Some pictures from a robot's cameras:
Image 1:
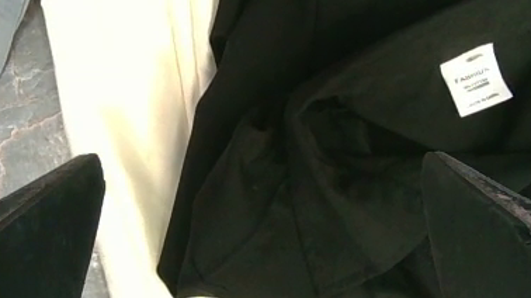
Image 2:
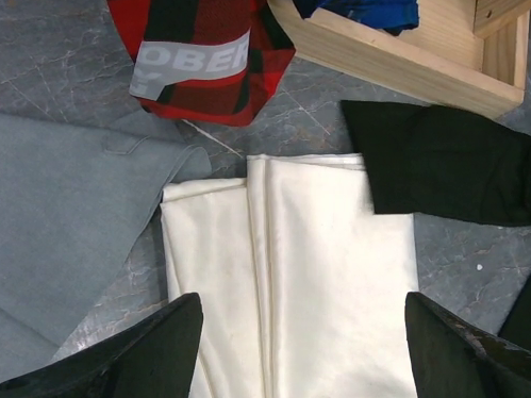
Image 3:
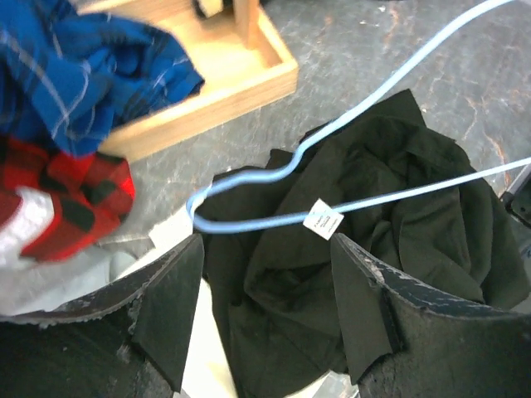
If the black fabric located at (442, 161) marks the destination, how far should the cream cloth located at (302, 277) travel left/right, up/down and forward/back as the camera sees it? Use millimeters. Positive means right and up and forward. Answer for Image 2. (137, 110, 61)
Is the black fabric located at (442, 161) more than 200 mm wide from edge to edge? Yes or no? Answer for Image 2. no
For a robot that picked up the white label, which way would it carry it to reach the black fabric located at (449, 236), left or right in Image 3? right
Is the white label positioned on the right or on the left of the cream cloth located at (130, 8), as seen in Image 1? right
